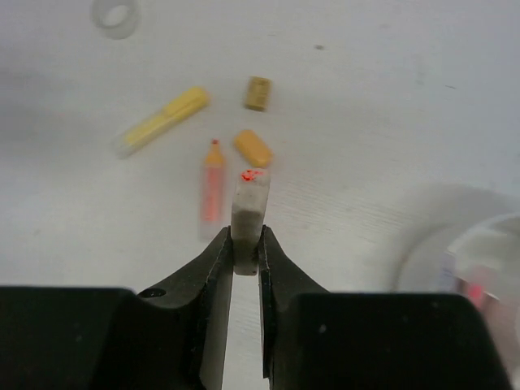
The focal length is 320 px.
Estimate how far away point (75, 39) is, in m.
0.380
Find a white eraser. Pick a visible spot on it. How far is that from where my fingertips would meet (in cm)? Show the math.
Where the fingertips would meet: pixel (246, 235), depth ~ 14.9 cm
White eraser: pixel (250, 203), depth ~ 11.2 cm
Ahead = object depth - fingertip depth = 11.2 - 14.9 = -3.7 cm
Right of the fingertips ~ 0.3 cm
Down from the fingertips ~ -1.5 cm
Straight-line distance = sqrt(ahead**2 + right**2 + down**2) = sqrt((-3.7)**2 + 0.3**2 + (-1.5)**2) = 4.0 cm
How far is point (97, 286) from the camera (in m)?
0.343
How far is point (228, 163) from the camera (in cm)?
34.2
